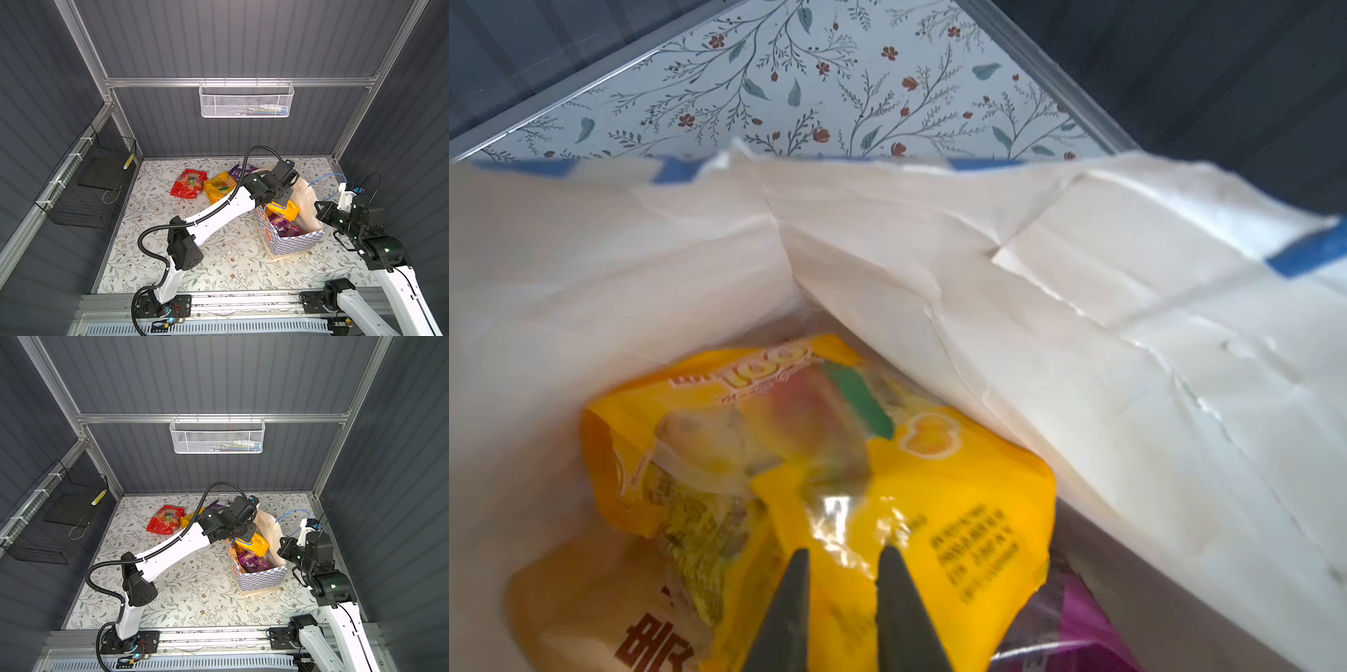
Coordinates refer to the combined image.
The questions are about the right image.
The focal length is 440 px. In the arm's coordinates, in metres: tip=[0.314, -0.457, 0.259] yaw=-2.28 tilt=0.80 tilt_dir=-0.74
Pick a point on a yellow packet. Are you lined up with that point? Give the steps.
Yellow packet: at (827, 461)
Going straight down, the gripper lands at: (837, 567)
Offset right in the picture ≈ -0.002 m
Offset up in the picture ≈ 0.024 m
Picture right, in the arm's axes = (cos(yaw), sin(yaw)) = (cos(-2.28), sin(-2.28)) = (-0.651, -0.759)
Picture up, in the arm's axes = (-sin(yaw), cos(yaw)) = (0.759, -0.651)
Move = offset right × picture right + offset up × picture up = -0.002 × (-0.651, -0.759) + 0.024 × (0.759, -0.651) = (0.020, -0.014) m
New position = tip + move = (0.314, -0.457) + (0.020, -0.014) = (0.334, -0.471) m
Length of the move = √(0.020² + (-0.014)²) = 0.024 m
Lined up (within 0.02 m)? 0.024 ≥ 0.02, so no
